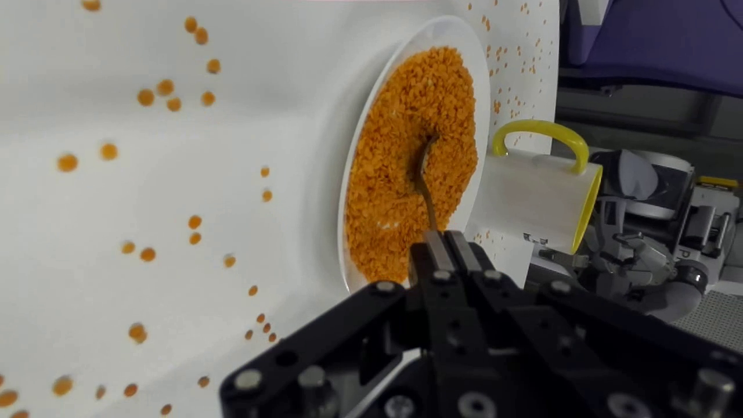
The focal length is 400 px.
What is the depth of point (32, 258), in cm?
10.2
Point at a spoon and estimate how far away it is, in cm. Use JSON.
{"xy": [421, 187], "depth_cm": 24.2}
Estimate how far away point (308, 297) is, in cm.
20.5
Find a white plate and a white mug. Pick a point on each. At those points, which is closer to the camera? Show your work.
White plate: at (444, 31), depth: about 21.9 cm
White mug: at (537, 192), depth: about 32.9 cm
Comparison: 21.9 < 32.9
Closer to the camera: white plate
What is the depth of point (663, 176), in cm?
154.5
